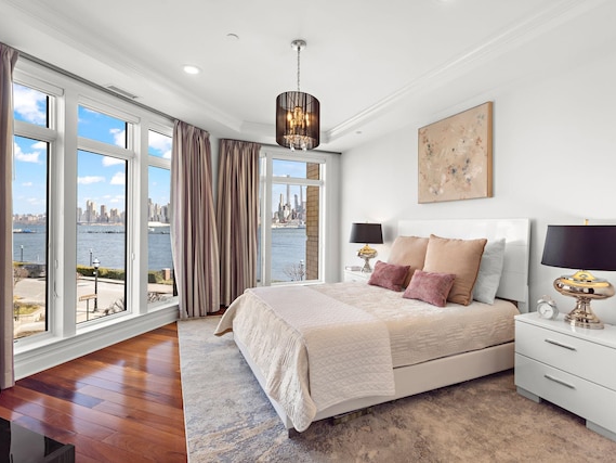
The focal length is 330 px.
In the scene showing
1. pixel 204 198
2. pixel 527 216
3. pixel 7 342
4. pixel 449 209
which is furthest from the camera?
pixel 204 198

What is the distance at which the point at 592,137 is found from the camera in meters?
2.47

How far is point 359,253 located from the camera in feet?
16.2

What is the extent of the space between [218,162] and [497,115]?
358cm

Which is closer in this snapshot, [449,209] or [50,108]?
[50,108]

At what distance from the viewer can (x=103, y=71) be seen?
2835mm

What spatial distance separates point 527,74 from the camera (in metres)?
2.78

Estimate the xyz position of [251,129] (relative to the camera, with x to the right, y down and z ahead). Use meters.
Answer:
(-0.78, -1.41, 4.61)

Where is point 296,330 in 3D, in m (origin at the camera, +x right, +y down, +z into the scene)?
(-0.07, 0.61, 2.05)

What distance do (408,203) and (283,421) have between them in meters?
3.08

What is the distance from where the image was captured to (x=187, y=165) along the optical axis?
4.28m

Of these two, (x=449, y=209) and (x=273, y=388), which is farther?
(x=449, y=209)

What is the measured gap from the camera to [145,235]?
3.92m

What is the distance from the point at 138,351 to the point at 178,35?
2858mm

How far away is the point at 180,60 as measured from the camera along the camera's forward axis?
2918mm

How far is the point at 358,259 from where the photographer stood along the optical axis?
530 centimetres

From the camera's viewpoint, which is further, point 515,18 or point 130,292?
point 130,292

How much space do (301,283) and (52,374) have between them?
360 cm

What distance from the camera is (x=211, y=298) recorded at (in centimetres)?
460

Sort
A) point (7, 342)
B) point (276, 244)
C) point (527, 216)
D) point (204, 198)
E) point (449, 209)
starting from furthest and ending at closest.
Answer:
1. point (276, 244)
2. point (204, 198)
3. point (449, 209)
4. point (527, 216)
5. point (7, 342)

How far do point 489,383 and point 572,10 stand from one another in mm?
2622

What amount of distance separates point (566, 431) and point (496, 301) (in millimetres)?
1062

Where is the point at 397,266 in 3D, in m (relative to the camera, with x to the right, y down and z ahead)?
(0.94, 0.36, 3.47)
